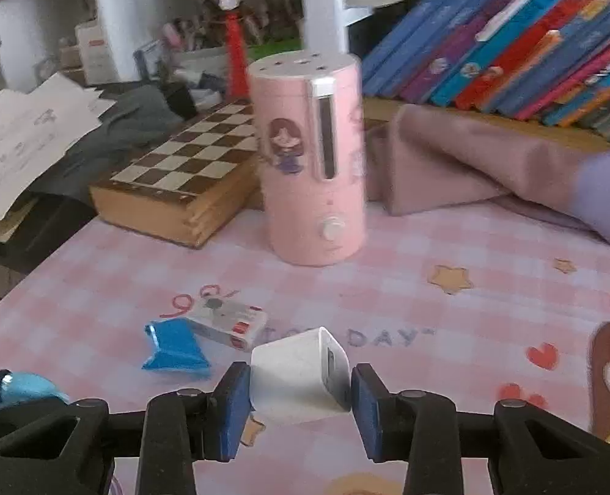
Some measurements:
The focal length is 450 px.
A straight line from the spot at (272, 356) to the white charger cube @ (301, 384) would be 0.5 inches long.
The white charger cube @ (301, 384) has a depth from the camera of 4.9 inches.
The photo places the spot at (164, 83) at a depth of 25.0 inches.
